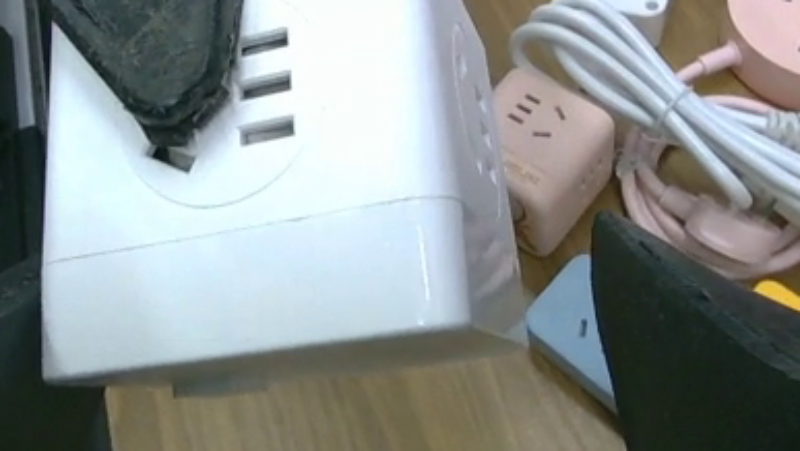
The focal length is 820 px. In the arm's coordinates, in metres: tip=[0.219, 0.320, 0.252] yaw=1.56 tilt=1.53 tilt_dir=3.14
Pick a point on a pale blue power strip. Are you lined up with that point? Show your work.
Pale blue power strip: at (563, 327)
Spot straight below the gripper: (357, 237)
Gap right in the picture ≈ 0.045 m
Gap up in the picture ≈ 0.065 m, ignoring height (the point only appears below the landing spot because of the viewpoint)
Picture right, in the arm's axes = (cos(yaw), sin(yaw)) = (cos(1.56), sin(1.56)) = (0.011, 1.000)
Picture up, in the arm's axes = (-sin(yaw), cos(yaw)) = (-1.000, 0.011)
Move = gap right × picture right + gap up × picture up = 0.045 × (0.011, 1.000) + 0.065 × (-1.000, 0.011) = (-0.065, 0.046) m
New position = tip + move = (0.219, 0.320) + (-0.065, 0.046) = (0.154, 0.366) m
Length of the move = √((-0.065)² + 0.046²) = 0.080 m
Lined up (within 0.02 m)? 0.080 ≥ 0.02, so no
